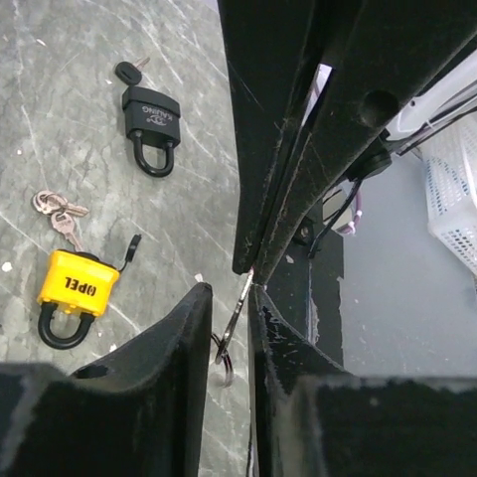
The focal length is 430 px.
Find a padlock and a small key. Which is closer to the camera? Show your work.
Padlock: pixel (79, 280), depth ≈ 29.7 cm
Small key: pixel (63, 223), depth ≈ 33.3 cm
Comparison: 29.7 < 33.3
Answer: padlock
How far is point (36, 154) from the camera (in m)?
0.346
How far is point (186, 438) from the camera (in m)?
0.093
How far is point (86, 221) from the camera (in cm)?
35.0
